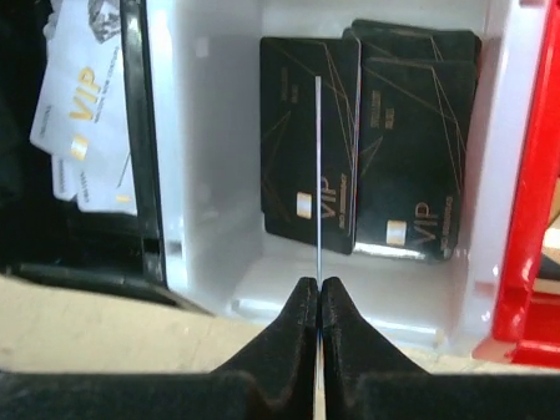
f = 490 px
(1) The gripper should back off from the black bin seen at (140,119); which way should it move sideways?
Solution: Right.
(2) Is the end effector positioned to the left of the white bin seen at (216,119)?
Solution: No.
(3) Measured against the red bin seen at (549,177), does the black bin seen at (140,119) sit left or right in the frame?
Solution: Left.
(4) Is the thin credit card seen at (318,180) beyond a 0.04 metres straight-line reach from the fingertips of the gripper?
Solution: Yes.
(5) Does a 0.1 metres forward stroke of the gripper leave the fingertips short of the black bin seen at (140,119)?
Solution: No.
